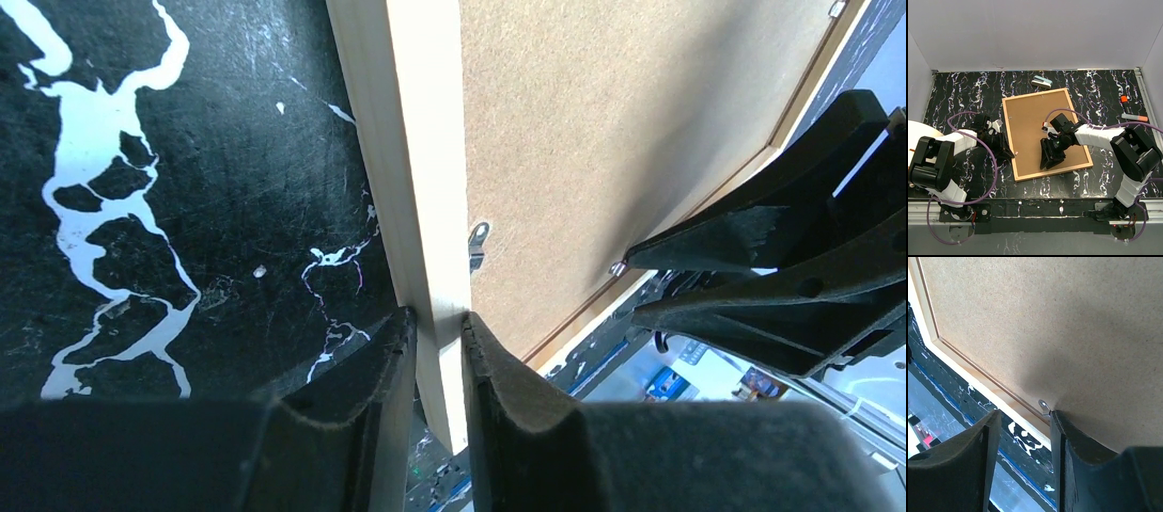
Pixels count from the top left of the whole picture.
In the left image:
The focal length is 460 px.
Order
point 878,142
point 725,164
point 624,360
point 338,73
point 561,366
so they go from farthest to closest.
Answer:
point 624,360 → point 561,366 → point 725,164 → point 878,142 → point 338,73

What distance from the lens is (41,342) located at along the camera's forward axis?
0.084 meters

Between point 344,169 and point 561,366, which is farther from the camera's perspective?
point 561,366

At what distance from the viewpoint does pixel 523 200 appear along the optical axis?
155 mm

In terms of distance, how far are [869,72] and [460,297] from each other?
681 millimetres

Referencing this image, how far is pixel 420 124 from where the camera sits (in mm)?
94

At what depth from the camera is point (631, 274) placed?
0.276 metres

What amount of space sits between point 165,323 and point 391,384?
52 mm

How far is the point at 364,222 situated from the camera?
0.402 feet

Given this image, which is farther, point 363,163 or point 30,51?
point 363,163

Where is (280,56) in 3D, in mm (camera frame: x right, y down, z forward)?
(-30, -37, 84)

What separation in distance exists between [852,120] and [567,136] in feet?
0.414

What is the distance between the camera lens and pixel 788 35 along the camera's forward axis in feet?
0.781

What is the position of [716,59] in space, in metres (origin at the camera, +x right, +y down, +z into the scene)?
(0.117, -0.086, 0.195)

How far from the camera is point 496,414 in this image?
0.220ft

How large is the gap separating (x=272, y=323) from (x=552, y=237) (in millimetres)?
113

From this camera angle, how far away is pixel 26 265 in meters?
0.075
